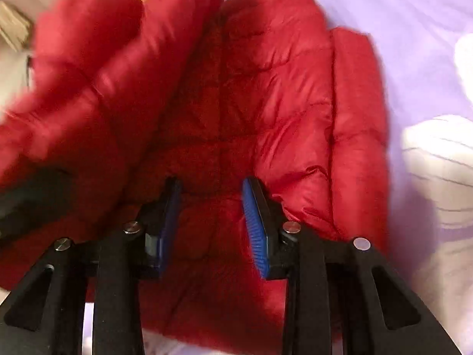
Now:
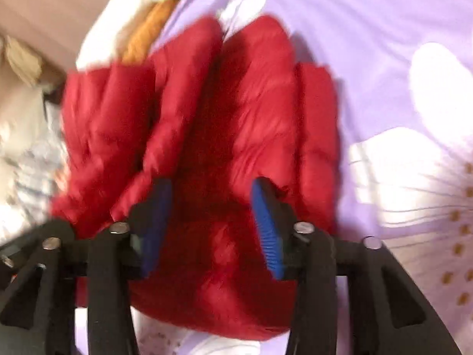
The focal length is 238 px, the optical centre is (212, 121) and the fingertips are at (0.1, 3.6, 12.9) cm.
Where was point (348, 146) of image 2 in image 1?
[401, 128]
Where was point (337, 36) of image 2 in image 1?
[371, 11]
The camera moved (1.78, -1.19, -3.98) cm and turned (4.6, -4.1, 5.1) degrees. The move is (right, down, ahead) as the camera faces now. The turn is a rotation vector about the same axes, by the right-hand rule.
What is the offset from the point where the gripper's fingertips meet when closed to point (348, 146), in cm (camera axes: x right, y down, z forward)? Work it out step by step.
Match in image 1: (401, 128)
Lens distortion: too large to triangulate
Estimated depth ≈ 12.9 cm
Right of the camera ≈ 8.4 cm
Down from the camera ≈ 1.6 cm
From the fingertips = (right, down, depth) − fingertips = (8.4, 1.6, 12.9) − (0.1, 3.6, 12.9) = (8.3, -2.0, 0.0) cm
Is that point where the fingertips would close? no
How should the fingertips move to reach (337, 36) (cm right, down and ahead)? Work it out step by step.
Match in image 1: (371, 11)
Lens distortion: too large to triangulate
Estimated depth ≈ 17.8 cm
Right of the camera ≈ 10.9 cm
Down from the camera ≈ -7.4 cm
From the fingertips = (right, down, depth) − fingertips = (10.9, -7.4, 17.8) − (0.1, 3.6, 12.9) = (10.8, -11.0, 4.9) cm
Is that point where the fingertips would close? no
